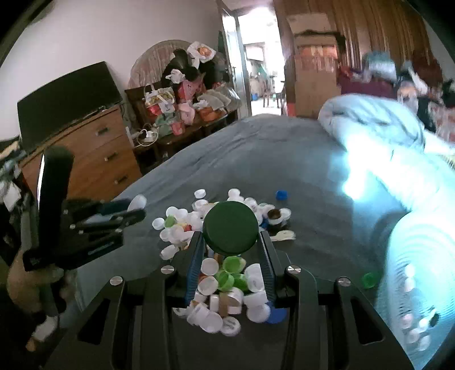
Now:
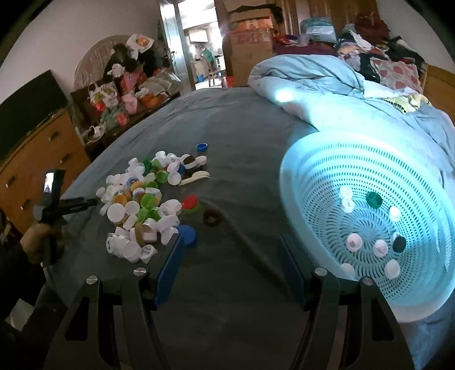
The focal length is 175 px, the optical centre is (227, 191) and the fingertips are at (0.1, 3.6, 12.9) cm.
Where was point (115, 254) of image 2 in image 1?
[186, 320]
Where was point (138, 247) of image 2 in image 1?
[219, 320]
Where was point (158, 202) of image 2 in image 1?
[242, 268]
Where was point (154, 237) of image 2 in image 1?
[239, 310]
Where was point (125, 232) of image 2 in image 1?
[202, 298]
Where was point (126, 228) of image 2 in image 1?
[202, 292]
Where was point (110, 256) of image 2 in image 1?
[177, 317]
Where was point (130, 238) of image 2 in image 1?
[210, 307]
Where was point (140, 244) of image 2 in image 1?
[221, 315]
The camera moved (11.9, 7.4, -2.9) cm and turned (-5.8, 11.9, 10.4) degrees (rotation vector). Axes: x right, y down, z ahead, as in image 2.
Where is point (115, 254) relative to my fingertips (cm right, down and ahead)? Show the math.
Match in image 1: (186, 320)
Lens distortion: too large to triangulate
Depth by eye: about 25.0 cm
Right of the camera: about -20.0 cm
Down from the camera: about 11.2 cm
Offset = (right, down, depth) - fingertips = (-20.0, 11.2, 25.0) - (0.1, 3.6, 12.9) = (-20.1, 7.6, 12.1) cm
If I closed now, would that point be between the fingertips? no
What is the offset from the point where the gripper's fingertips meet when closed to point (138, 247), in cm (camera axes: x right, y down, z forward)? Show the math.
Match in image 1: (219, 320)
Lens distortion: too large to triangulate
Depth by eye: about 23.6 cm
Right of the camera: about -13.8 cm
Down from the camera: about 8.7 cm
Offset = (right, down, depth) - fingertips = (-13.8, 8.7, 23.6) - (0.1, 3.6, 12.9) = (-13.9, 5.1, 10.7) cm
If I closed now, would that point be between the fingertips? no
